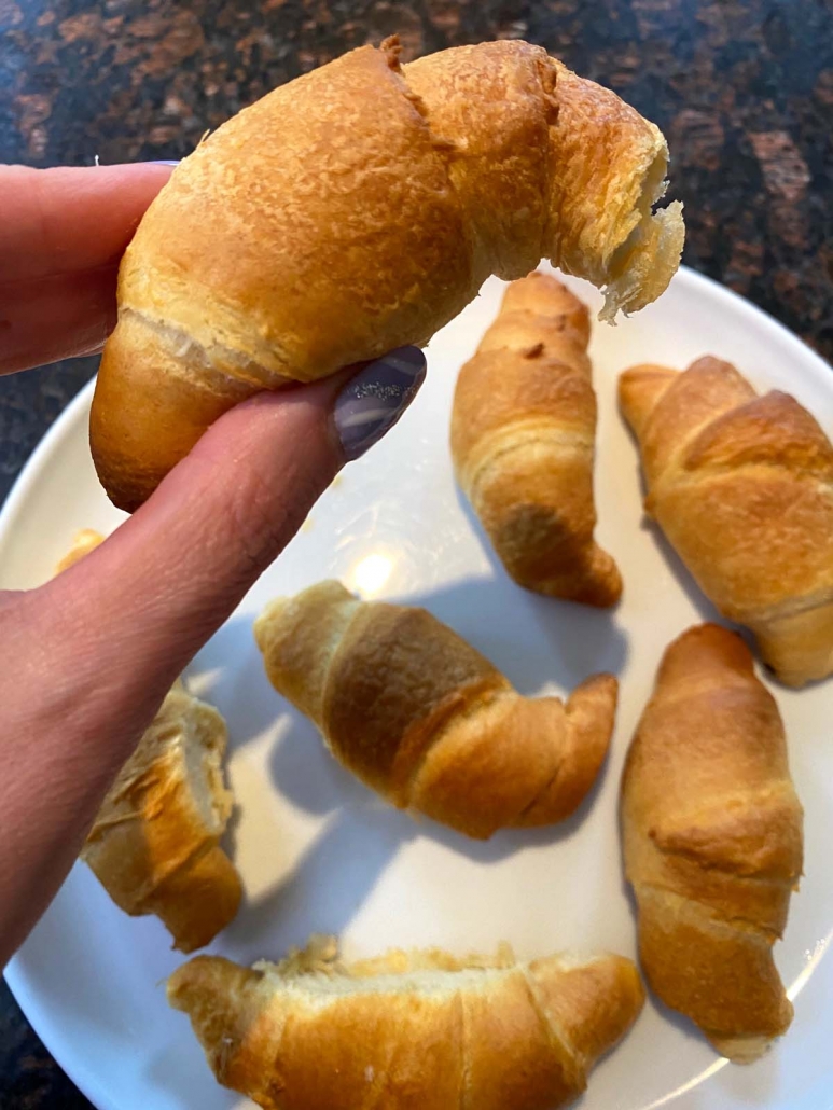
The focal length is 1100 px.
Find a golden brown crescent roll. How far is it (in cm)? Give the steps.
Position in the image: (365, 231)
Endpoints: (103, 360), (632, 111)
Size in pixels = sqrt((632 - 103)^2 + (360 - 111)^2) = 585 px
Physical size ≈ 9.0 cm
Depth = focal length * physical size / size in pixels = 1100 * 9.0 / 585 = 16.9 cm
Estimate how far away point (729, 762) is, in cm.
23.1
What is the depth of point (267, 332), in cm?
16.3
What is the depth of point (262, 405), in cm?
17.2
